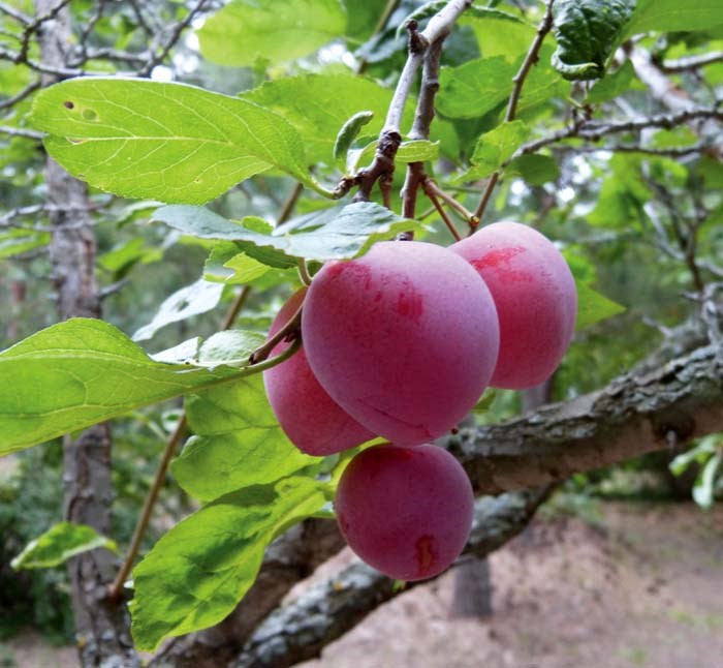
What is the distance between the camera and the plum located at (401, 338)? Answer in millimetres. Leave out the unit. 238
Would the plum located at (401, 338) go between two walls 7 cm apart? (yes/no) Yes
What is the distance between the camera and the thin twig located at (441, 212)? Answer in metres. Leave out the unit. 0.284
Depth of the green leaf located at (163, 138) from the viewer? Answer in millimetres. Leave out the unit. 252
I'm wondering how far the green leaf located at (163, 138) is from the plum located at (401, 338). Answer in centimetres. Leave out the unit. 7.4
